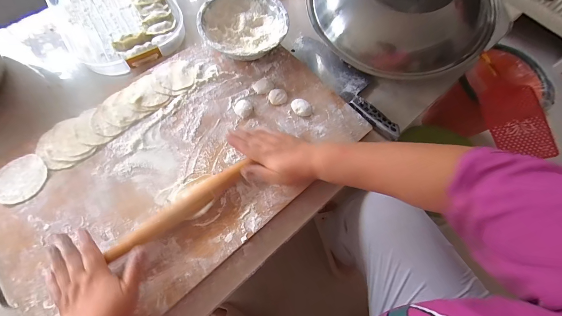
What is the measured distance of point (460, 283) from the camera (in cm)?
37.1

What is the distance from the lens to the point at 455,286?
0.372m

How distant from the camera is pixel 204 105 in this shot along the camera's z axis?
0.458 metres

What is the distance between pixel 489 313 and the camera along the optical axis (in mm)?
185

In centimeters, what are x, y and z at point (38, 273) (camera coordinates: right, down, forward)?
(-32.8, 15.7, 34.7)

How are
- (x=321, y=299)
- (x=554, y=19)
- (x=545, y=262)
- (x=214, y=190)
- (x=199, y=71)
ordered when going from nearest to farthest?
(x=545, y=262) → (x=214, y=190) → (x=199, y=71) → (x=321, y=299) → (x=554, y=19)

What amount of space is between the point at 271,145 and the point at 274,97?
11.4 centimetres

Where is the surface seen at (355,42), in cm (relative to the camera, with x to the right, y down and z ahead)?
(13.2, -20.5, 45.6)

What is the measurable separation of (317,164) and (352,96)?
0.207m

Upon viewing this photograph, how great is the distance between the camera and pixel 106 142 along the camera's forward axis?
0.421m

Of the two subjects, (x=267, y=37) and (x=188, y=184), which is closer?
(x=188, y=184)

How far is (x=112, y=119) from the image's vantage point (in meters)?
0.434

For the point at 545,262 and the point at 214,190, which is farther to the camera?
the point at 214,190

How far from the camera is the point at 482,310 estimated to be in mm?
190

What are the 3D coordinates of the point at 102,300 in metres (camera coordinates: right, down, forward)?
(-0.203, 0.162, 0.291)

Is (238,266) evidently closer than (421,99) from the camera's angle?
Yes

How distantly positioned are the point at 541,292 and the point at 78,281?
449 mm

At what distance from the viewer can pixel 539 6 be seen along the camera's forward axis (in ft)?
2.970

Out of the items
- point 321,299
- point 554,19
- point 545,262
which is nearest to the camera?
point 545,262

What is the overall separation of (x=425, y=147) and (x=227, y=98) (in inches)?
12.85

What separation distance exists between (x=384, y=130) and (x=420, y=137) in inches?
15.36

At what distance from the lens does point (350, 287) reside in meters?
0.740

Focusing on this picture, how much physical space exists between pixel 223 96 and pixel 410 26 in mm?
335
